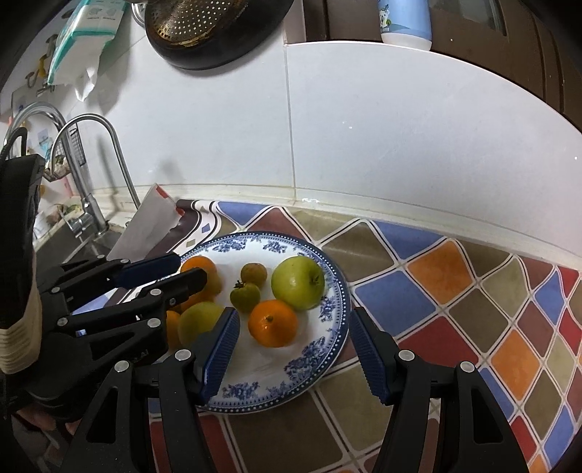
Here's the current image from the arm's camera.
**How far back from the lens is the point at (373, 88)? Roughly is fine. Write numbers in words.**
seven inches

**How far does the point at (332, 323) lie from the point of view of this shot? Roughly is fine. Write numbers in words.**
seven inches

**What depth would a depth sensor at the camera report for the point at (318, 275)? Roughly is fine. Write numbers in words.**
eight inches

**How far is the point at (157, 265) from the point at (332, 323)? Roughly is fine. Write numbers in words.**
six inches

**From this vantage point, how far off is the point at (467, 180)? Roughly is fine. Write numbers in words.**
eight inches

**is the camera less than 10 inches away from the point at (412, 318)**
yes

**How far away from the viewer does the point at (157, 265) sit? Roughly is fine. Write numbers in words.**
six inches

